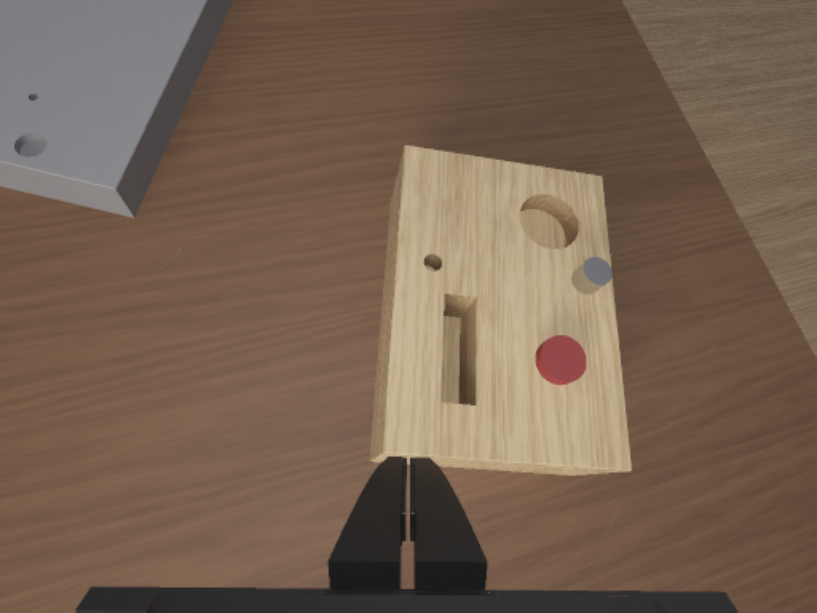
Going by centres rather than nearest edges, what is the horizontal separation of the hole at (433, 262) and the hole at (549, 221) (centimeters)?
7
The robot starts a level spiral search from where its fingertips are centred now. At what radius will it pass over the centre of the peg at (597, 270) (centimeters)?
13
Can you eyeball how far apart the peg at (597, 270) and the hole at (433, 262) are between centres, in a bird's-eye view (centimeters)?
8
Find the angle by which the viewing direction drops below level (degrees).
67
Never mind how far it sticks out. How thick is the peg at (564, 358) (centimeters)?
2
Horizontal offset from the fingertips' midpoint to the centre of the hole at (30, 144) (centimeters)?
23
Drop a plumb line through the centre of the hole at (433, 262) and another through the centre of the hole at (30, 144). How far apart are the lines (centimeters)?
21
